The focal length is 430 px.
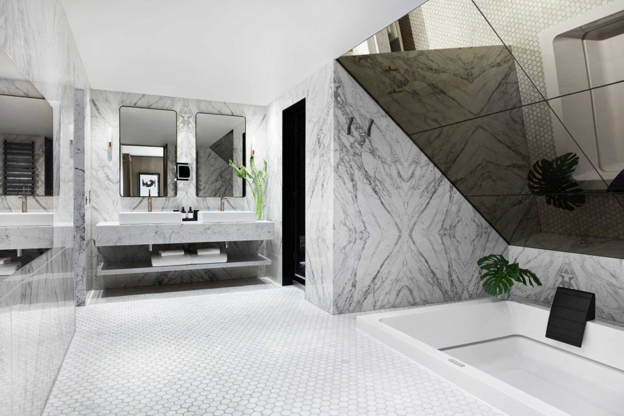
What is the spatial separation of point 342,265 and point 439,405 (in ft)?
5.29

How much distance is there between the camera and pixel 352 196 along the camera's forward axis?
3.55 metres

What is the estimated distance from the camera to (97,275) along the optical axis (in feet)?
13.9

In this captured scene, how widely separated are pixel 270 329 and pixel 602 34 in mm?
2594

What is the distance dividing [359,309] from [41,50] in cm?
281

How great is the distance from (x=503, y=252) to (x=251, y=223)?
255cm

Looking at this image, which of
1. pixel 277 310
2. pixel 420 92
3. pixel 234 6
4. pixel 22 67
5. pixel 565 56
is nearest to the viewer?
pixel 22 67

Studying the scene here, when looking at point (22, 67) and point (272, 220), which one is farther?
point (272, 220)

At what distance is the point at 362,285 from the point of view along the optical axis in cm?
362

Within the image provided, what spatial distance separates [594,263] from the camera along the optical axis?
11.0 feet

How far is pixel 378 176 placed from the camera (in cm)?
365

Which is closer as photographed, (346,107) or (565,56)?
(565,56)

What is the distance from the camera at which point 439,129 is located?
11.0ft

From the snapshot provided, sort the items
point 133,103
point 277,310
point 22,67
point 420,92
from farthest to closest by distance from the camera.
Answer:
point 133,103
point 277,310
point 420,92
point 22,67

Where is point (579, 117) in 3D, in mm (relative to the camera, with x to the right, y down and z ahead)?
(1440, -489, 2320)

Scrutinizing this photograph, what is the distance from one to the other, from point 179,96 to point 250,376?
3.35 metres

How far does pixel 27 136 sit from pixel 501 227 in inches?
149

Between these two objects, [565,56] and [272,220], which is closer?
[565,56]

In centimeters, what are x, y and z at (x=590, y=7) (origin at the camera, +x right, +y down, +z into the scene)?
(120, -86, 186)

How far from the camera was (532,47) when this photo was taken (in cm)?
219

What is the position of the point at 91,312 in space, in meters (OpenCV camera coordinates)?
(-1.84, 0.87, 3.58)

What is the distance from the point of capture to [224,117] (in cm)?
496

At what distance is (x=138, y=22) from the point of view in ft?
9.16
